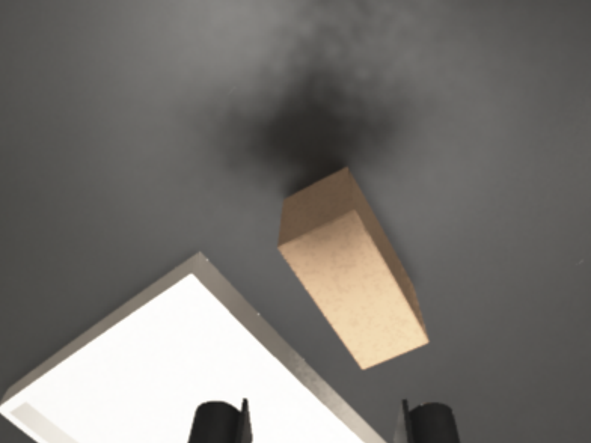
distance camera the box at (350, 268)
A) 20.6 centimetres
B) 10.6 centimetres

A

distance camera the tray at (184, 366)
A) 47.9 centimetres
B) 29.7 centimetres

B

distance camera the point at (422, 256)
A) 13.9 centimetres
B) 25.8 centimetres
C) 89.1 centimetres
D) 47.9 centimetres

B

